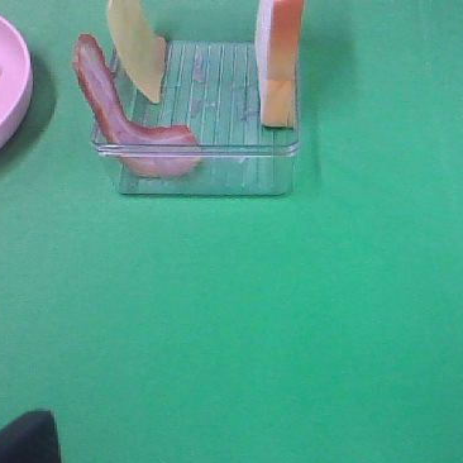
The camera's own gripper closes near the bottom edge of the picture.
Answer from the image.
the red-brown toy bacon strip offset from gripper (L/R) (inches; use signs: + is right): -4
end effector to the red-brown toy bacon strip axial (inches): 13
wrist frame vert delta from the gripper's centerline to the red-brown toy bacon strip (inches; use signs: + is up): 2
